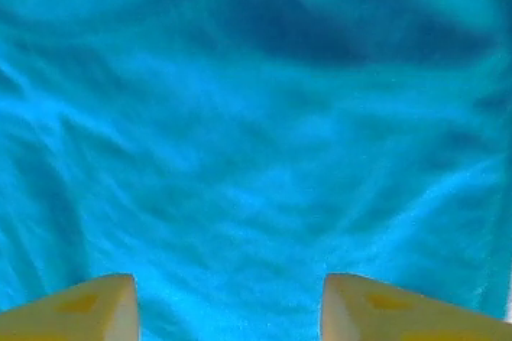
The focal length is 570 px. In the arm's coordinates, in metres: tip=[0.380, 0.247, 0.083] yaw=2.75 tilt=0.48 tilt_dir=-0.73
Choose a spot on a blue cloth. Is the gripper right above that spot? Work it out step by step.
Blue cloth: pixel (187, 7)
Going straight down, the gripper lands at: (308, 197)
Gap right in the image ≈ -0.025 m
Gap up in the image ≈ 0.043 m
Image right, in the arm's axes = (cos(yaw), sin(yaw)) = (cos(2.75), sin(2.75)) = (-0.924, 0.382)
Image up, in the arm's axes = (-sin(yaw), cos(yaw)) = (-0.382, -0.924)
Move = gap right * image right + gap up * image up = -0.025 * (-0.924, 0.382) + 0.043 * (-0.382, -0.924) = (0.007, -0.049) m
Goal = tip + move = (0.380, 0.247) + (0.007, -0.049) = (0.387, 0.198) m
Length of the move = sqrt(0.007^2 + (-0.049)^2) = 0.049 m
Lined up (within 0.02 m)? 0.049 >= 0.02, so no
